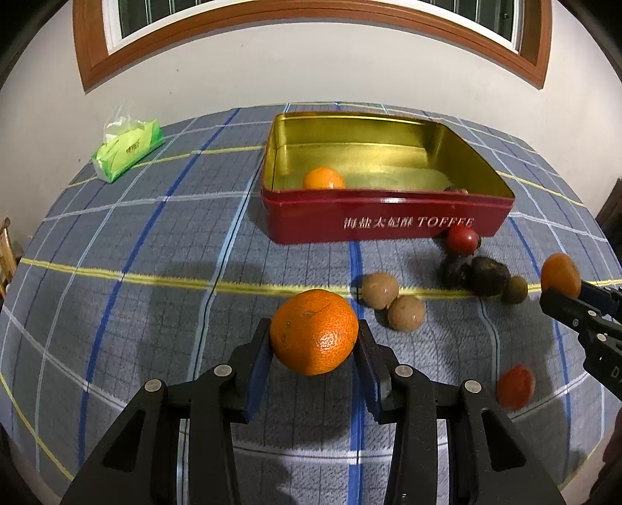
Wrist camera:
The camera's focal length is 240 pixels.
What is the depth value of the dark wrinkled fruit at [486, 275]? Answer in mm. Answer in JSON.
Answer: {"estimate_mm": 146}
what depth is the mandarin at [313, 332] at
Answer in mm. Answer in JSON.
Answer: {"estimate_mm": 94}
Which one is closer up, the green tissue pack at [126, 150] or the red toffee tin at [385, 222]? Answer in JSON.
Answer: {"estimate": "red toffee tin"}
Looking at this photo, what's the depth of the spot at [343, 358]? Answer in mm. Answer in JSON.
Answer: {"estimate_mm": 97}
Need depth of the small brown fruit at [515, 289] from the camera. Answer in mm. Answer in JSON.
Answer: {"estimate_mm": 143}
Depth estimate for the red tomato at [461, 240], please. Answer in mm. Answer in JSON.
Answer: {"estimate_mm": 170}
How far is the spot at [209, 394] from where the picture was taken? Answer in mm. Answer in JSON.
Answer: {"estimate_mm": 63}
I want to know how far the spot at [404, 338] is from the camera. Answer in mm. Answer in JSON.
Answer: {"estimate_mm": 143}
